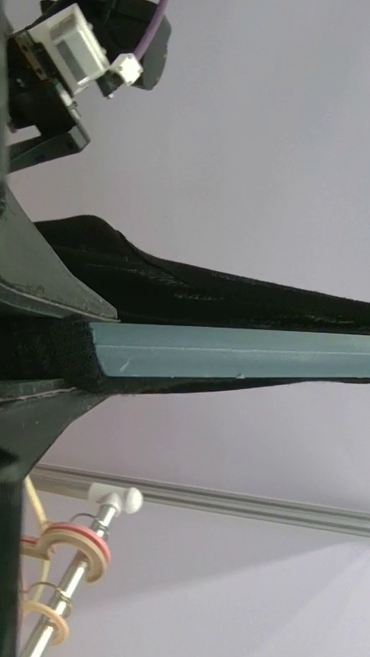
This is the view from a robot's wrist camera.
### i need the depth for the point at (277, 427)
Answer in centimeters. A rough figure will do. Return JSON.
{"value_cm": 99}

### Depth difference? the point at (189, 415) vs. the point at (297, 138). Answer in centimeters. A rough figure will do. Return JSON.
{"value_cm": 22}

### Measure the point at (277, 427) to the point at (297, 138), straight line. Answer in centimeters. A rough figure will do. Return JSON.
{"value_cm": 50}

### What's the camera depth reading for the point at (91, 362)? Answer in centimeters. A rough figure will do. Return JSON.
{"value_cm": 12}

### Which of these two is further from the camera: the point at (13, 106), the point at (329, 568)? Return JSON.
{"value": "point at (329, 568)"}

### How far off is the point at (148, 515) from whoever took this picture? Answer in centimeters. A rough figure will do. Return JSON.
{"value_cm": 103}

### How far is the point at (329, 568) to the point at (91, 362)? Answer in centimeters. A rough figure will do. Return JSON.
{"value_cm": 94}

